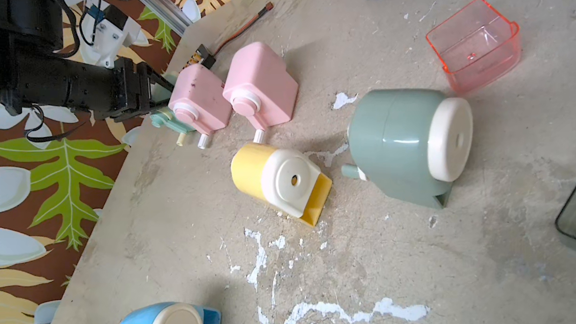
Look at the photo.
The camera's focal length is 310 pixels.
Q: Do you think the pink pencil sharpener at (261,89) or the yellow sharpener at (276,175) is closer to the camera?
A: the yellow sharpener
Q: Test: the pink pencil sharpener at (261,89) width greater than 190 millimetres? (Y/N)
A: N
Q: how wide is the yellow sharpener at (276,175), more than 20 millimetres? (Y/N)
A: Y
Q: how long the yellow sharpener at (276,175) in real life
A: 97 millimetres
